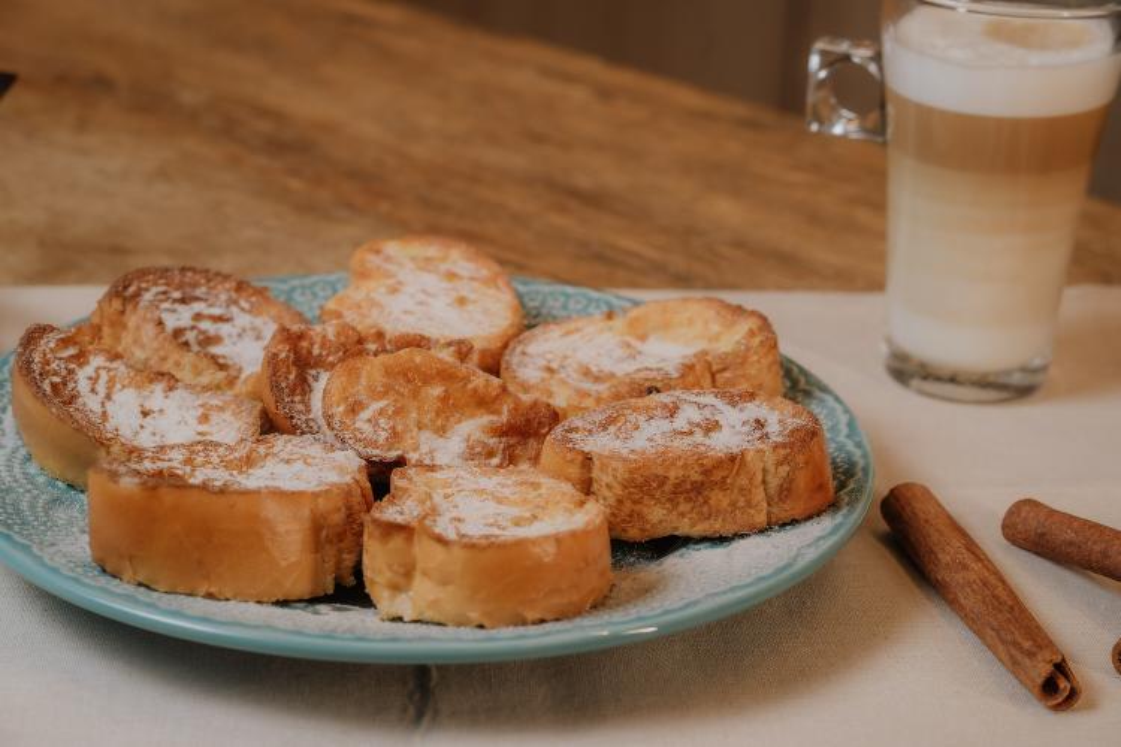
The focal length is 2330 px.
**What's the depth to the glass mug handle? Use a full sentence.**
The picture puts the glass mug handle at a depth of 90.4 centimetres.

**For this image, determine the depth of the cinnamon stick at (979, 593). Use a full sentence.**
The camera sees the cinnamon stick at (979, 593) at a depth of 70.0 centimetres.

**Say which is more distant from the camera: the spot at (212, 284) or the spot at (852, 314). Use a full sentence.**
Looking at the spot at (212, 284) and the spot at (852, 314), the one further back is the spot at (852, 314).

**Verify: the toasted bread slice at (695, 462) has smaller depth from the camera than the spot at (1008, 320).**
yes

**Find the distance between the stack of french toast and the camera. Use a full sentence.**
The distance between the lens and the stack of french toast is 72.0 centimetres.

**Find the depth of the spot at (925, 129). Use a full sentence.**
Along the camera's viewing axis, the spot at (925, 129) is 84.3 centimetres out.

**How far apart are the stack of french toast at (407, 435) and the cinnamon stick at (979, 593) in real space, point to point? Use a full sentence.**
The stack of french toast at (407, 435) and the cinnamon stick at (979, 593) sit about 18.0 centimetres from each other.

